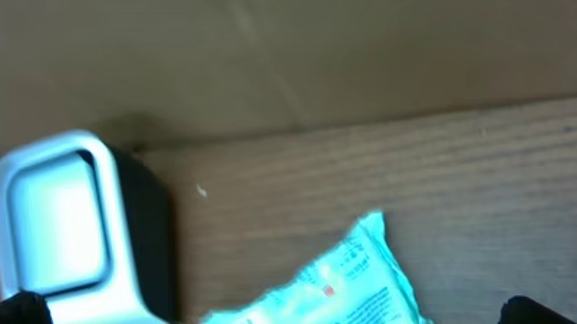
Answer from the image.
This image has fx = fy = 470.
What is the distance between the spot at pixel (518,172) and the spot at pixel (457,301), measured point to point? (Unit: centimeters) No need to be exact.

8 centimeters

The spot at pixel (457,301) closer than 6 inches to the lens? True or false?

False

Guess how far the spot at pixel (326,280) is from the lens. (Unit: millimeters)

261 millimeters

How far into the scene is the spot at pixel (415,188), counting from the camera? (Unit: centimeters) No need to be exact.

29 centimeters

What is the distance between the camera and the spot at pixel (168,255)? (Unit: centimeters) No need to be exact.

32 centimeters

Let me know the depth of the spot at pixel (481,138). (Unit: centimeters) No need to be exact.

29 centimeters

